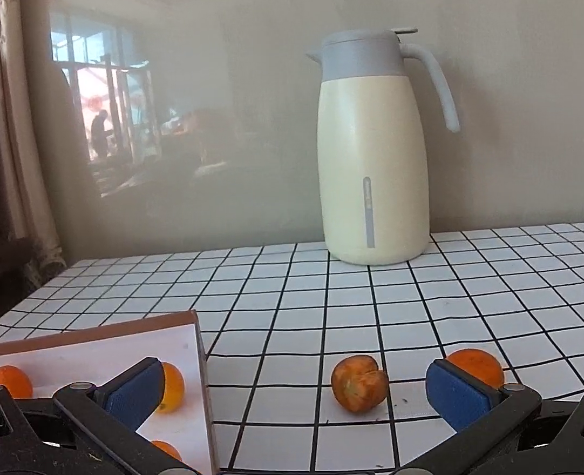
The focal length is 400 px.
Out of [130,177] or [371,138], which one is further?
[130,177]

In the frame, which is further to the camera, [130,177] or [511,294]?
[130,177]

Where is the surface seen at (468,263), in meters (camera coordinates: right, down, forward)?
(0.202, 0.028, 0.433)

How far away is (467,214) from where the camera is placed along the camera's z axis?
0.560 meters

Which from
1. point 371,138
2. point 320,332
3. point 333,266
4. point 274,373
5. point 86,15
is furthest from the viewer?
point 86,15

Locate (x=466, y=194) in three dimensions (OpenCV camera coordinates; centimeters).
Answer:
(25.6, -6.6, 55.2)

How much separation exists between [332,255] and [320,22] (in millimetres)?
328

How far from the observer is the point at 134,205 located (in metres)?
0.625

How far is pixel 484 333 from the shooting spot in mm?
298

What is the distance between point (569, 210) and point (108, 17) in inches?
31.62

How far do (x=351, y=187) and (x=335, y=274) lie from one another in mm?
98

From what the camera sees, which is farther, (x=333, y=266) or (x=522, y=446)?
(x=333, y=266)

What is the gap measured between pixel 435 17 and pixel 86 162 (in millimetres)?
594

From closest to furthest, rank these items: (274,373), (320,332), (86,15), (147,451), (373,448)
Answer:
(147,451), (373,448), (274,373), (320,332), (86,15)

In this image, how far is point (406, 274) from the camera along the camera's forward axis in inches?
16.77

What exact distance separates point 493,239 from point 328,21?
37.7cm

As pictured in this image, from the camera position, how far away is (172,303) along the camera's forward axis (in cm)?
42.7

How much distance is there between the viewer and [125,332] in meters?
0.286

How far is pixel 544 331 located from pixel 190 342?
289mm

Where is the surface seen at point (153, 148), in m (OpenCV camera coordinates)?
(-0.216, -0.140, 0.594)

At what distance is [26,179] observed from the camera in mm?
585

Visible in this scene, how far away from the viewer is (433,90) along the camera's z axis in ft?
1.687

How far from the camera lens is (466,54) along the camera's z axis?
1.630 ft
